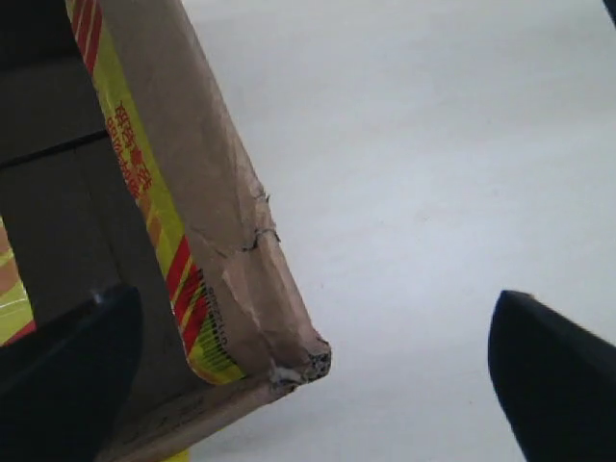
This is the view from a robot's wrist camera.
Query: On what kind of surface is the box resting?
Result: On a plain, pale surface
Query: How far is the cardboard box located at (221,193) from me, looking through this camera? A rough figure will do. Spell it out.
Result: twenty centimetres
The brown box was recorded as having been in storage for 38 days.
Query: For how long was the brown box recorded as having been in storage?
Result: 38 days
Query: The spot at (497,20) from the cardboard box located at (221,193), distance? A rough figure will do. Spell it out.
Result: forty-one centimetres
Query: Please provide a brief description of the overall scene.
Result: A brown cardboard box bearing yellow and red printed tape occupies the left side of the view. It rests on a plain, pale surface that fills most of the remainder. Dark, blurred shapes, apparently the fingers of a gripper, intrude at the lower left and lower right.
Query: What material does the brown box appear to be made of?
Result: Cardboard
